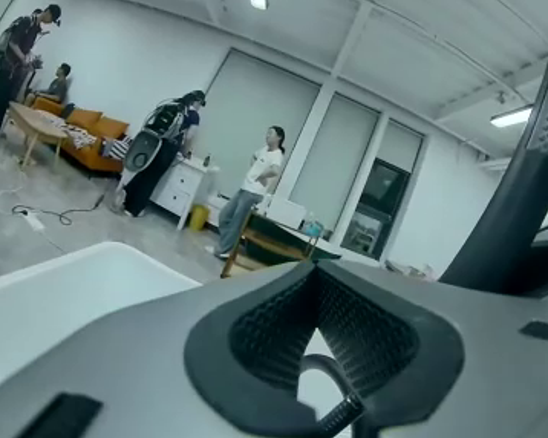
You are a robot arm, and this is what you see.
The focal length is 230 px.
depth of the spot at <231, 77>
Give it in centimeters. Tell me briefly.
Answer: The depth of the spot at <231, 77> is 289.5 cm.
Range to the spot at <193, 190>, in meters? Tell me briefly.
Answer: The estimated depth of the spot at <193, 190> from the camera is 2.592 m.
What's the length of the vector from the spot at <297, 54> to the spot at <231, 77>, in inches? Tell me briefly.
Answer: The spot at <297, 54> and the spot at <231, 77> are 40.1 in apart.
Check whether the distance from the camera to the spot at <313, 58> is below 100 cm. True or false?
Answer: False
